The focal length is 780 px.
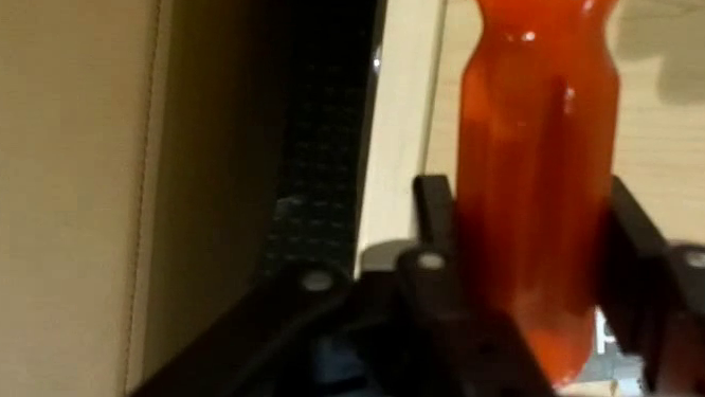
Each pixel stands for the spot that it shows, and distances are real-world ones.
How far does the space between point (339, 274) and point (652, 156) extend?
0.589 feet

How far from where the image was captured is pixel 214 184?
1.420 feet

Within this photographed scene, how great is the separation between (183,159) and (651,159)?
19.6cm

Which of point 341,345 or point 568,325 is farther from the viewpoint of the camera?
point 568,325

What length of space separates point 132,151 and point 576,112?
0.22 meters

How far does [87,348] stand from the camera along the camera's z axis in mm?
328

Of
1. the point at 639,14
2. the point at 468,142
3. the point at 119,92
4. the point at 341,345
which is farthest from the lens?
the point at 119,92

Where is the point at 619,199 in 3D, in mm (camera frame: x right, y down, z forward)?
(53, 0, 151)

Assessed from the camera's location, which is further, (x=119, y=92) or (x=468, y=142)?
(x=119, y=92)

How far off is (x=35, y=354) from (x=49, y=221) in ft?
0.18

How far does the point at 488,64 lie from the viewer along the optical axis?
0.445 feet

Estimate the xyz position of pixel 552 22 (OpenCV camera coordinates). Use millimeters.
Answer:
(34, -30, 129)

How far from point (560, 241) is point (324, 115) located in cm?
88.2

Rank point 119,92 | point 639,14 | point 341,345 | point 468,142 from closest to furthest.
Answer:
1. point 341,345
2. point 468,142
3. point 639,14
4. point 119,92

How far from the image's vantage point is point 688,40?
25.3 cm

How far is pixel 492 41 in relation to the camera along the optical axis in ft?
0.44

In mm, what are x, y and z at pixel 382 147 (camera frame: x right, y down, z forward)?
(10, -18, 264)

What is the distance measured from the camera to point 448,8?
0.26 meters

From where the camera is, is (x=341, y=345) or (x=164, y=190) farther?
(x=164, y=190)

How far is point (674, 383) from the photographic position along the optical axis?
11.6cm

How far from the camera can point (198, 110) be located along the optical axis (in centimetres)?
36.4

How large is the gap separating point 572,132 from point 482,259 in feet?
0.09

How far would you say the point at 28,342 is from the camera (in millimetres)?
327
